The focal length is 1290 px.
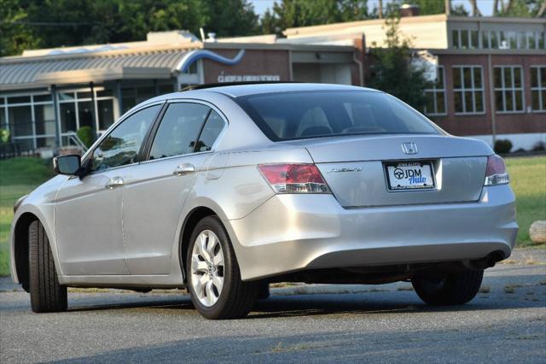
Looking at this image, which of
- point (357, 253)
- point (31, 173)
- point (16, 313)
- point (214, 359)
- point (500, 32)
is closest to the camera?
point (214, 359)

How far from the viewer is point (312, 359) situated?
6590mm

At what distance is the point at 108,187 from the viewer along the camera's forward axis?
383 inches

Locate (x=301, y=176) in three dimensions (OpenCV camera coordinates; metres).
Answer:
(0.18, -0.03, 8.05)

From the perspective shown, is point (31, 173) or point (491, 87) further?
point (491, 87)

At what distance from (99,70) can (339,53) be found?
13380 mm

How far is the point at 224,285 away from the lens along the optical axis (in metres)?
8.41

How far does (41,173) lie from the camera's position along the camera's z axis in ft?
152

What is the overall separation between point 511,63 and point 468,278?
2406 inches

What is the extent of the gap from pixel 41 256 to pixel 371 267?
3365 millimetres

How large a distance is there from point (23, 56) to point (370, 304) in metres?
54.2

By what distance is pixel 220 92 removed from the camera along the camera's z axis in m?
9.29

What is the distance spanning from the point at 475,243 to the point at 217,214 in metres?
1.68

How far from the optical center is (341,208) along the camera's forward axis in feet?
26.4

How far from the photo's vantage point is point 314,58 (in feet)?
194

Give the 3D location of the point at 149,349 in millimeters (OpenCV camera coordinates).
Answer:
(-703, 956, 7375)

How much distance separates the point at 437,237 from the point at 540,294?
5.83 ft

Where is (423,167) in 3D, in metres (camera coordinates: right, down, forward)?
(0.97, -0.10, 8.32)

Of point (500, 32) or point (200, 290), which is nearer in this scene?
point (200, 290)

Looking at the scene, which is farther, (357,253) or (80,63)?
(80,63)

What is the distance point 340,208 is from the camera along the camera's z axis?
8039 mm

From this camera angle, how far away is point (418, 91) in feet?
198

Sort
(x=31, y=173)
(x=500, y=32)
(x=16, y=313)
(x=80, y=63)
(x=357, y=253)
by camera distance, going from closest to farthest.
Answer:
(x=357, y=253) → (x=16, y=313) → (x=31, y=173) → (x=80, y=63) → (x=500, y=32)
